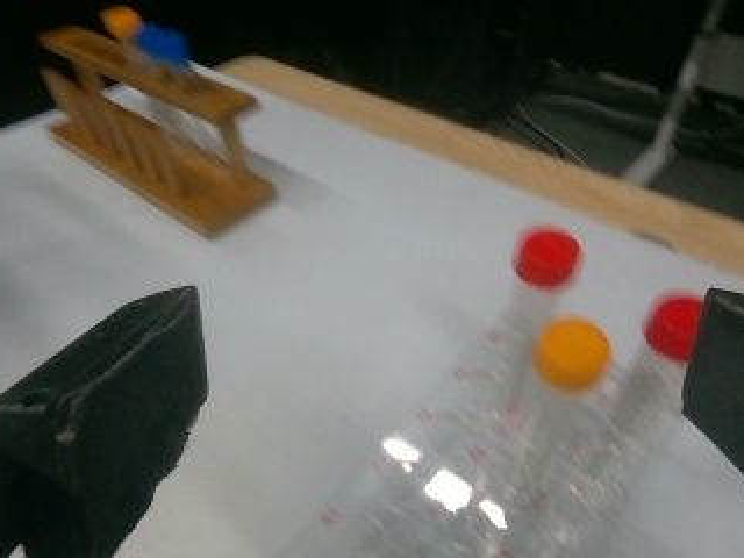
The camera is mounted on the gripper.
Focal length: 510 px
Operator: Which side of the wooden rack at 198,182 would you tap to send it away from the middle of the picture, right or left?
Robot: right
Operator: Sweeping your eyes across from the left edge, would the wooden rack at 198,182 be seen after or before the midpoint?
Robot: before
